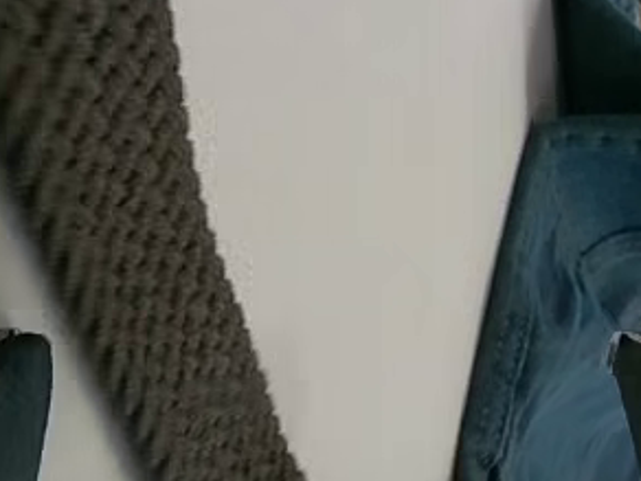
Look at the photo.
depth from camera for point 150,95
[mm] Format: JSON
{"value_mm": 101}
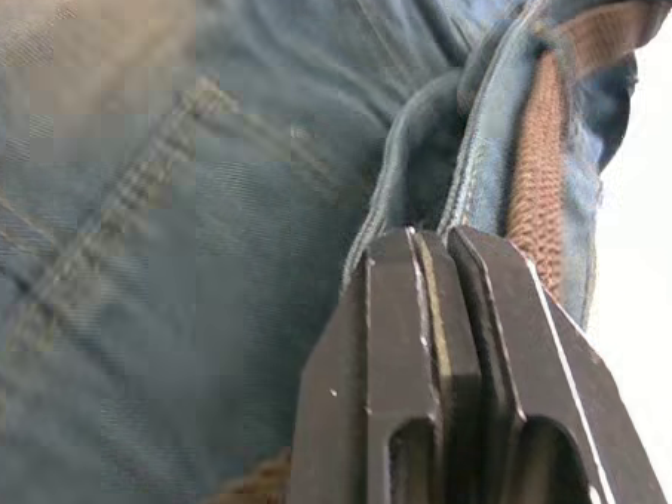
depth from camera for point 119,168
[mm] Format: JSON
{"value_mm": 171}
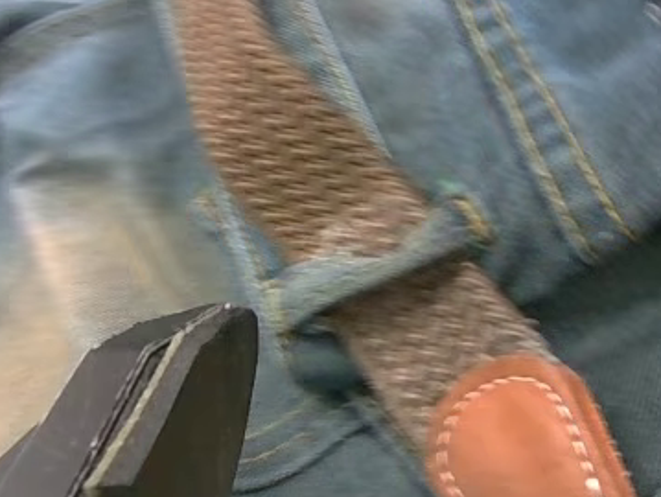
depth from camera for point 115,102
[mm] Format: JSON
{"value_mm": 186}
